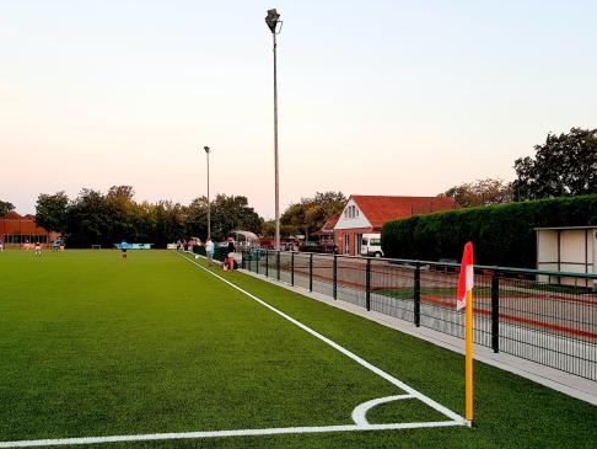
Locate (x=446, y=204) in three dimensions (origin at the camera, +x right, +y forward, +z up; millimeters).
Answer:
(16019, 62481, 2104)

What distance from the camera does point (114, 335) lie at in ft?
31.7

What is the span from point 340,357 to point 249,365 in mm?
1347

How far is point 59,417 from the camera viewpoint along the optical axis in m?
5.08

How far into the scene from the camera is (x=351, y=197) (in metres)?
63.4

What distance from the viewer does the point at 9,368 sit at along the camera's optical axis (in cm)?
706

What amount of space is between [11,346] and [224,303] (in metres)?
6.60

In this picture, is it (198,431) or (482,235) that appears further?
(482,235)

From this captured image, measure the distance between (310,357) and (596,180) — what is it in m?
63.9

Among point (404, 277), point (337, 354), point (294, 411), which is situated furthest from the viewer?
point (404, 277)

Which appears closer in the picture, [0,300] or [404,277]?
[404,277]

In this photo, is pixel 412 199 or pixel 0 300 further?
pixel 412 199

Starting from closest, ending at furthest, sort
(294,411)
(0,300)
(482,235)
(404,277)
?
(294,411) < (404,277) < (0,300) < (482,235)

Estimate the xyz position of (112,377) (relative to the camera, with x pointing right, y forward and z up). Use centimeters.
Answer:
(-222, 669, -181)

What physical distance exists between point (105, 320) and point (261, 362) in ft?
17.3

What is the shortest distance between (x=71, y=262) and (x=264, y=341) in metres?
34.4

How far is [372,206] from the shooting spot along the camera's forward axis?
2420 inches

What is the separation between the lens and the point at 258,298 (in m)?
16.1

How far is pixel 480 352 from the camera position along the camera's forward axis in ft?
27.0

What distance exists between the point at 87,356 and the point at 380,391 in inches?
168

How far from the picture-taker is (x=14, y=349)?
827 centimetres

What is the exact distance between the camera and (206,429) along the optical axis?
4.77m

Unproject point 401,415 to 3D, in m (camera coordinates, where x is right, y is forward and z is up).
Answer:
(0.94, 5.26, -1.75)
